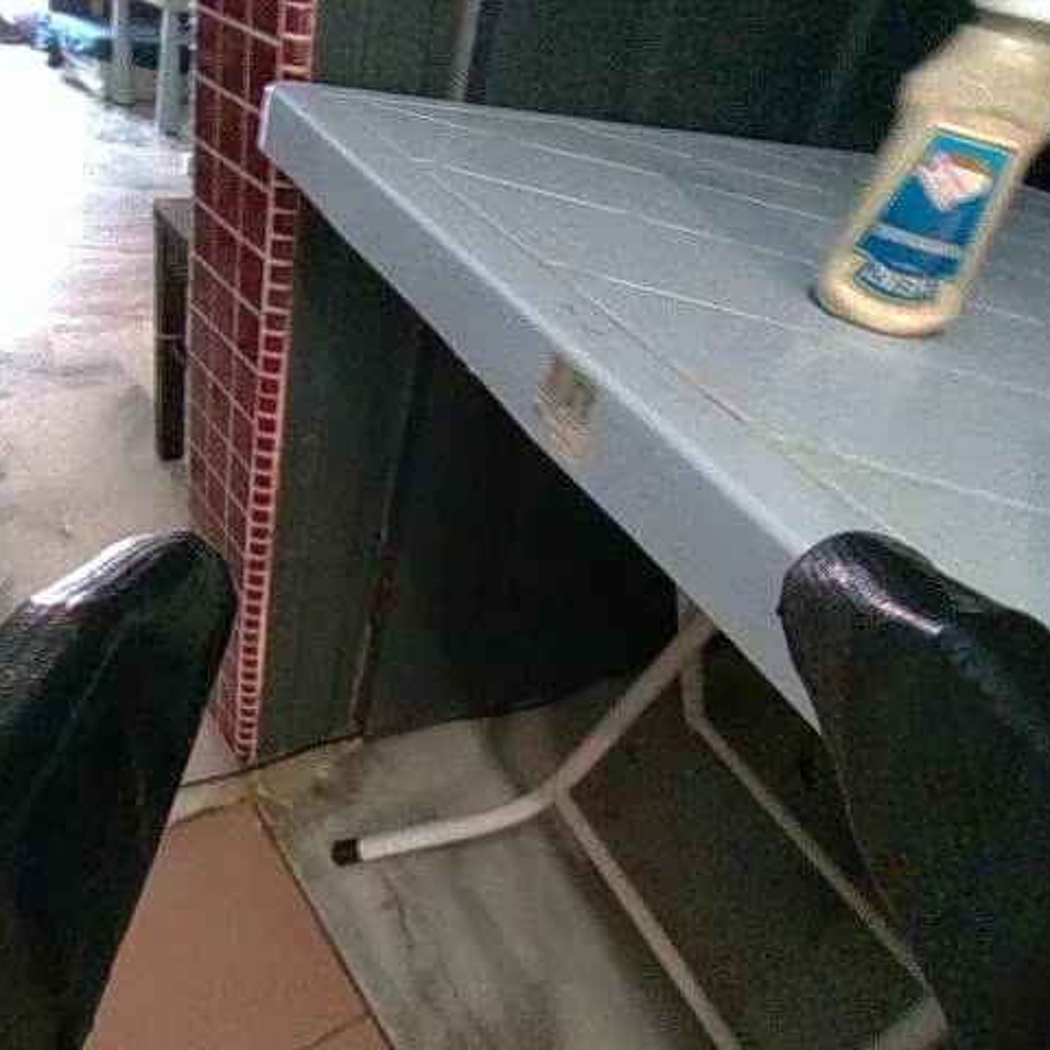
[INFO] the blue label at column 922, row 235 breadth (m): 0.034
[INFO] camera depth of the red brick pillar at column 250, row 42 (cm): 61.0
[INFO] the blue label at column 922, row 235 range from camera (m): 0.351
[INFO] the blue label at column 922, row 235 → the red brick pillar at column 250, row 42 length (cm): 46.4
